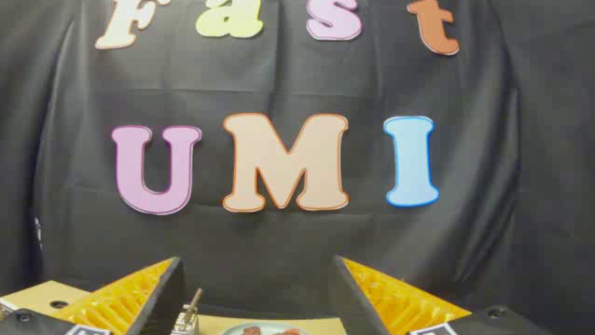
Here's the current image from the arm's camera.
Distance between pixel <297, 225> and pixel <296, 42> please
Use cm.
68.9 centimetres

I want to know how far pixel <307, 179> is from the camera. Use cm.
89.5 centimetres

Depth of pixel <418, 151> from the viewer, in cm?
92.2 centimetres

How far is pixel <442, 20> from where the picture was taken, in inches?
39.8 inches

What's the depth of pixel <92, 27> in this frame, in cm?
93.9 centimetres

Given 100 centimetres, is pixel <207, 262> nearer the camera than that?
yep

